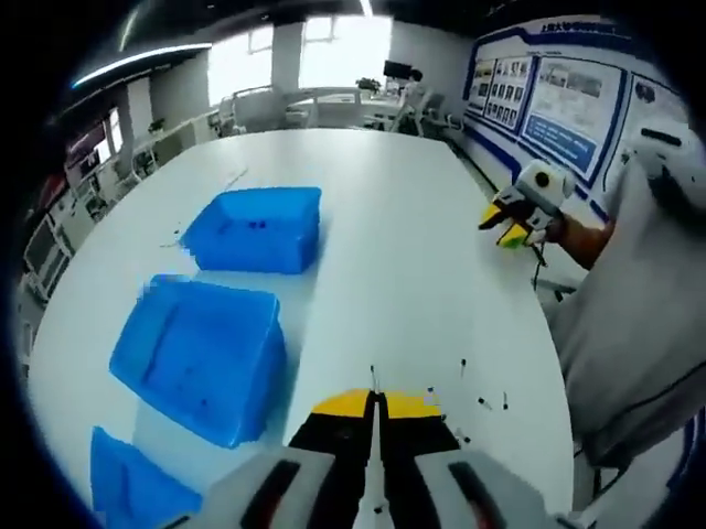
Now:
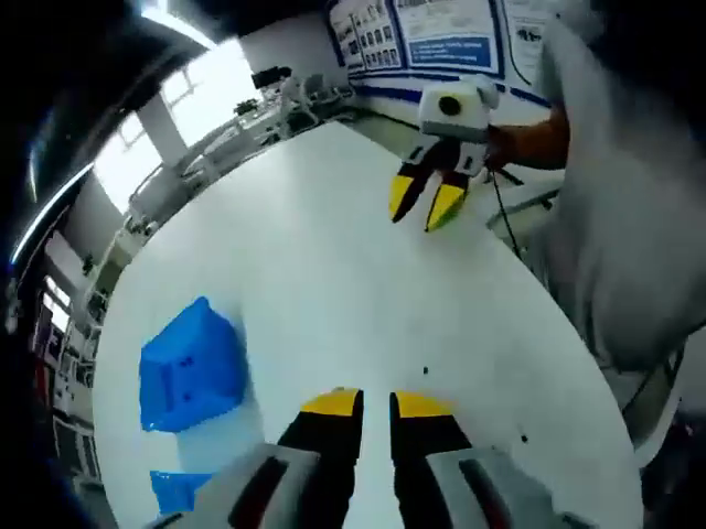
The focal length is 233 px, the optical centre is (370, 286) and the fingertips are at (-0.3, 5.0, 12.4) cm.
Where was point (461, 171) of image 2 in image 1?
[530, 224]
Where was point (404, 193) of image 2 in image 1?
[492, 215]
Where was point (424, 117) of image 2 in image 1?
[522, 177]
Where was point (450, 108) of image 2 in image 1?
[542, 181]
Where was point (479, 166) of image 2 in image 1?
[541, 227]
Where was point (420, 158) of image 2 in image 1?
[508, 202]
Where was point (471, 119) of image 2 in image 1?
[551, 196]
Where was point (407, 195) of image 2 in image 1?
[493, 218]
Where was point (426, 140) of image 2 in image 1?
[515, 193]
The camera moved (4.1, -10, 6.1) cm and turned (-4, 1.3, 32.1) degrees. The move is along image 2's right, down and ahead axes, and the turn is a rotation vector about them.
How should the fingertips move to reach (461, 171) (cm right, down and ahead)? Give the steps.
In image 1: (530, 224)
Lens distortion: too large to triangulate
Estimated depth ≈ 19.0 cm
Right of the camera ≈ 8.7 cm
Down from the camera ≈ -11.0 cm
Offset = (right, down, depth) - fingertips = (8.7, -11.0, 19.0) - (-0.3, 5.0, 12.4) = (9.0, -16.0, 6.6) cm
If I closed now, would that point be between the fingertips? no
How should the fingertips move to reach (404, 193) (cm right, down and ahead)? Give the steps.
In image 1: (492, 215)
Lens distortion: too large to triangulate
Estimated depth ≈ 20.3 cm
Right of the camera ≈ 3.2 cm
Down from the camera ≈ -8.7 cm
Offset = (right, down, depth) - fingertips = (3.2, -8.7, 20.3) - (-0.3, 5.0, 12.4) = (3.5, -13.7, 7.9) cm
If I closed now, would that point be between the fingertips? no
